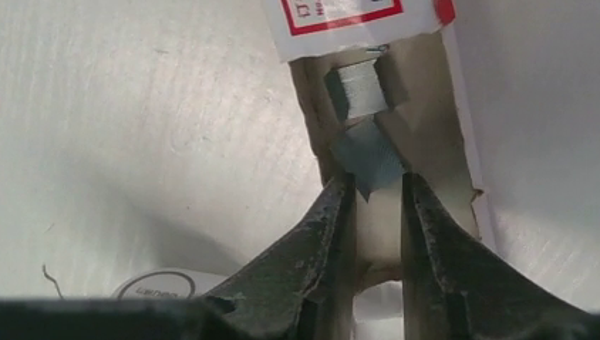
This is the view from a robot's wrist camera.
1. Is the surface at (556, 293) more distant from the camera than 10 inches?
no
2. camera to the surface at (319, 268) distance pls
~3.5 inches
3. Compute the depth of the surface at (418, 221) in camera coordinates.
~4.3 inches
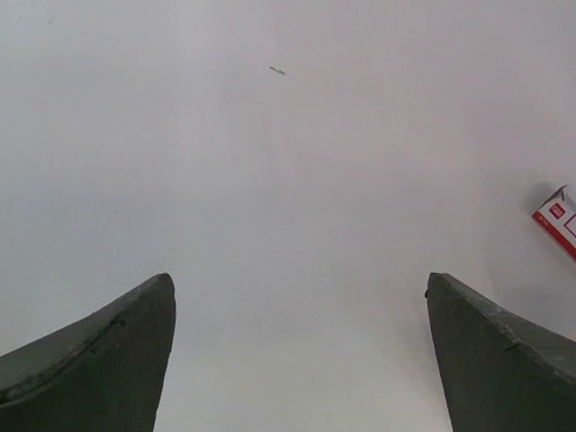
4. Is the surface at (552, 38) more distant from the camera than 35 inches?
no
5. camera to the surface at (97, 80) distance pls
~13.5 inches
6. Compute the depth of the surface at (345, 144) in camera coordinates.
~14.3 inches
